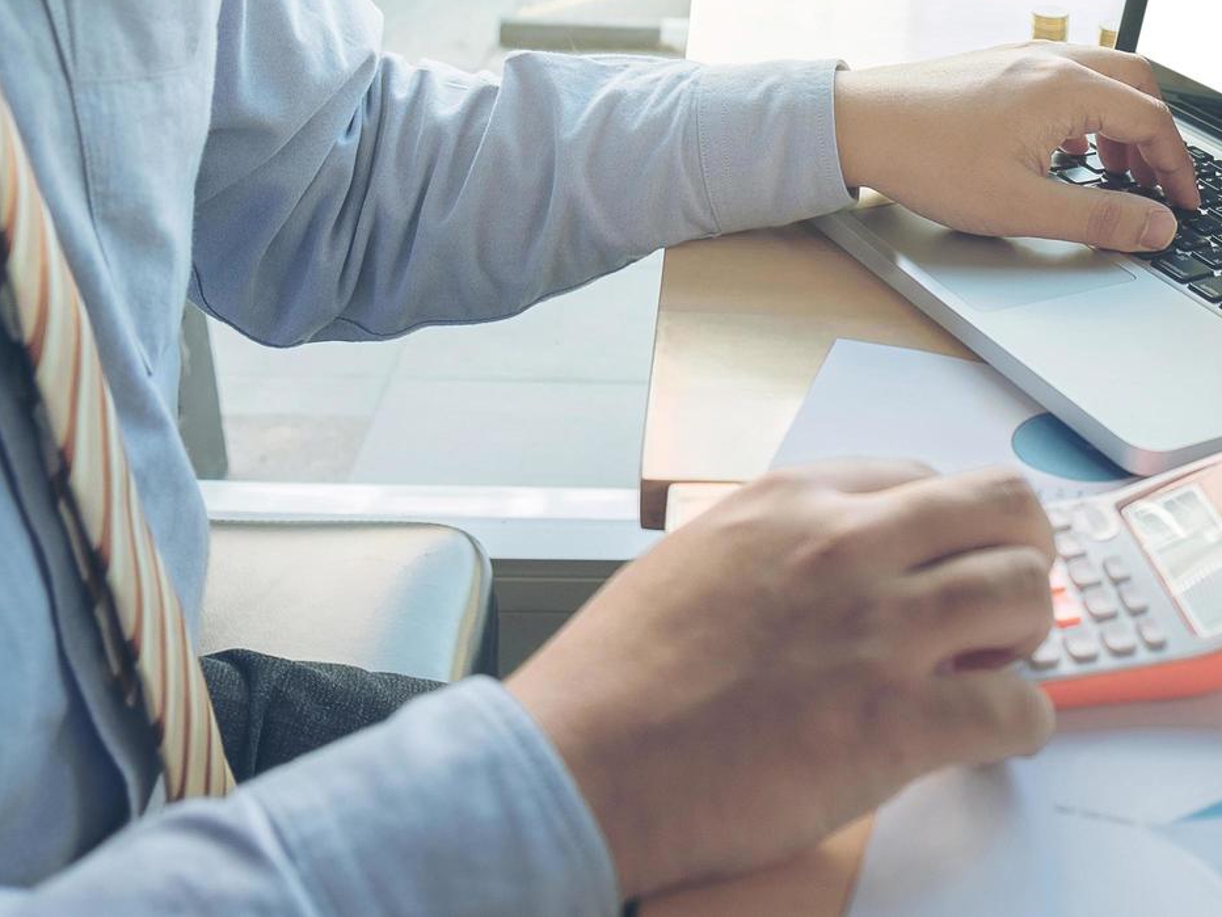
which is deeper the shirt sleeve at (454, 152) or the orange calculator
shirt sleeve

